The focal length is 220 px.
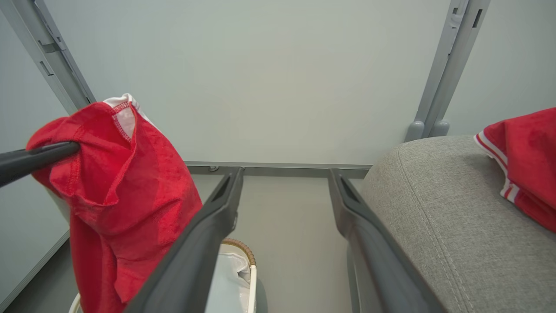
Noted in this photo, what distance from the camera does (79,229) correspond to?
0.180 m

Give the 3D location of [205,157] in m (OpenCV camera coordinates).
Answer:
(-0.251, 0.004, 0.741)

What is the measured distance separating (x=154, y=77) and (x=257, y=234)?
0.521m

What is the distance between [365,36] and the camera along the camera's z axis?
1.547 ft

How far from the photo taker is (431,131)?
58.0 cm

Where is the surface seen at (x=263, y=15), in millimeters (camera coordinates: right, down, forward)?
(-32, -312, 469)

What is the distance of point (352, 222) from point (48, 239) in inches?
29.58

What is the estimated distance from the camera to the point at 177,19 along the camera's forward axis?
489 mm

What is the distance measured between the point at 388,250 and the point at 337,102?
0.550 meters

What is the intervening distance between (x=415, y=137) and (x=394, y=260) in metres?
0.636

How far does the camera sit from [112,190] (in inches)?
6.70

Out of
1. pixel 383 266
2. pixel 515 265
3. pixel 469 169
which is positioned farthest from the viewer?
pixel 469 169

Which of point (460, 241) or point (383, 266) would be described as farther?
point (460, 241)

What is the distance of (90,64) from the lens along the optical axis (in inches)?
22.83

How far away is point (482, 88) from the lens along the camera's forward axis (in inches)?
19.75

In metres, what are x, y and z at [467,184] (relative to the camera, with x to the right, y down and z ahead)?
(0.219, 0.032, 0.242)

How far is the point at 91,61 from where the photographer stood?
574mm

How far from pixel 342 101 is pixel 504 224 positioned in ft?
1.411

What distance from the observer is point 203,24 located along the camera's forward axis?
19.35 inches

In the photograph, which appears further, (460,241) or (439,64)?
(439,64)

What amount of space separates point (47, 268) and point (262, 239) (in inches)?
23.68

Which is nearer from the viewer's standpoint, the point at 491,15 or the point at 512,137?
the point at 512,137

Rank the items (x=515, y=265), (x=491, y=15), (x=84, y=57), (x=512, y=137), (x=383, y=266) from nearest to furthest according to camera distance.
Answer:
(x=383, y=266) → (x=515, y=265) → (x=512, y=137) → (x=491, y=15) → (x=84, y=57)
